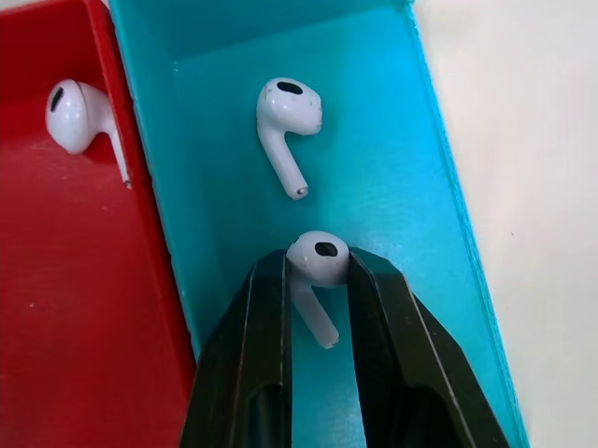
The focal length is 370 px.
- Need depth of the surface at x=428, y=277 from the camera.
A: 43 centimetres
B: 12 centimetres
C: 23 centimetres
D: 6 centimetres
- B
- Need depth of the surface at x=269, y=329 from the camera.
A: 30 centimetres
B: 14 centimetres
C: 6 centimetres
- C
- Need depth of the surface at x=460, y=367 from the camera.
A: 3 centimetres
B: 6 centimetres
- B
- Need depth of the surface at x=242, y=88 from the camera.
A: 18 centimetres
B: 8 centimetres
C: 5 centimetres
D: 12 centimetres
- D
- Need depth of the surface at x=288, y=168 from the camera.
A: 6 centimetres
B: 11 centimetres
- B
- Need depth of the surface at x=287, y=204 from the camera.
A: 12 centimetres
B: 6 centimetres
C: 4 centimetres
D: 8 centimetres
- A
